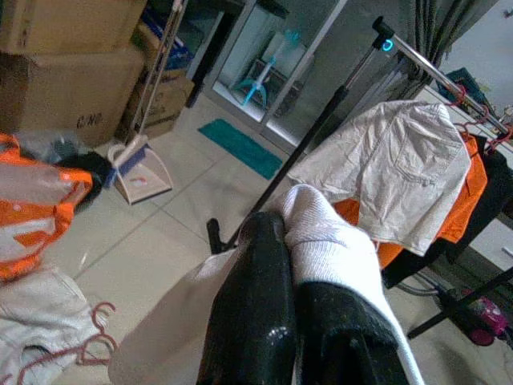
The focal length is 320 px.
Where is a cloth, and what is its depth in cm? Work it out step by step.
Position in the image: (399, 160)
Edge pixels: (344, 125), (452, 205)
Size in pixels = √((452 - 344)² + (205 - 125)²) = 134 px
Real size ≈ 41.0 cm
Depth = focal length · real size / size in pixels = 320 · 41.0 / 134 = 97.9 cm
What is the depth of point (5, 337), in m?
0.67
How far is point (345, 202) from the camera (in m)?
1.20
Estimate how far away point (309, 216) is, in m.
0.09
